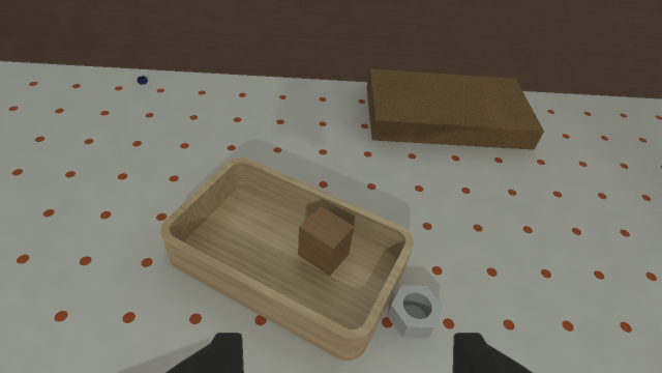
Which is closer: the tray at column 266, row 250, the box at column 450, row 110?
Should be the tray.
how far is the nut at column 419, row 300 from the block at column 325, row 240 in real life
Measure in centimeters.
8.2 centimeters or so.
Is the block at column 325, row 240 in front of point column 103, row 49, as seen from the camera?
yep
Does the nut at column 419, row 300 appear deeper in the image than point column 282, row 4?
nope
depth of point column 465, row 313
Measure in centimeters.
I'd say 32.4 centimeters.
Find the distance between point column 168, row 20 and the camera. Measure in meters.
Close to 2.051 meters.
